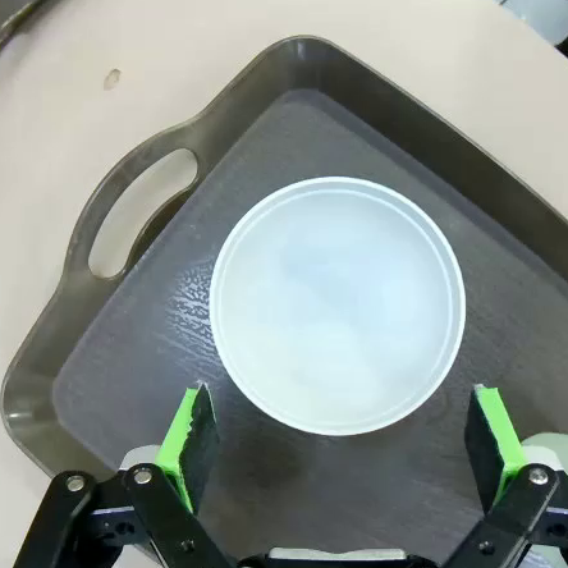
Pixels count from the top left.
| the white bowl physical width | 11 cm |
